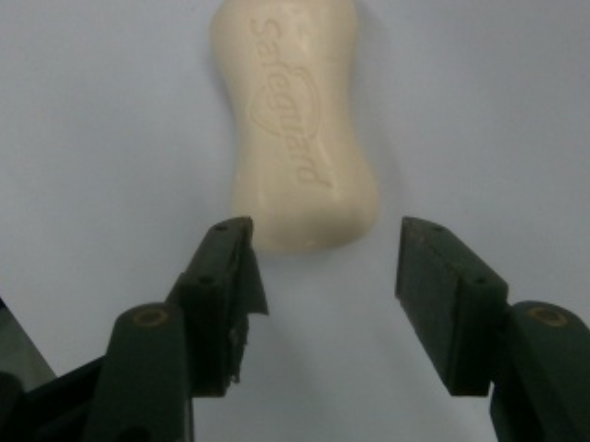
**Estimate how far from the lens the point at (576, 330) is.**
around 6.5 cm

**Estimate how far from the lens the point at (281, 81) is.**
around 12.9 cm

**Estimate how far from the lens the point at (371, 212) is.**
around 13.1 cm

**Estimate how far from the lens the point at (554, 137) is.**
around 15.4 cm

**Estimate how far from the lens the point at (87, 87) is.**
around 16.7 cm

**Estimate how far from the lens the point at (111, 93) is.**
around 16.6 cm

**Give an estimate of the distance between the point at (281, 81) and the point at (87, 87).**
around 9.2 cm

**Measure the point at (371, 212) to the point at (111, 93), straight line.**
around 11.9 cm

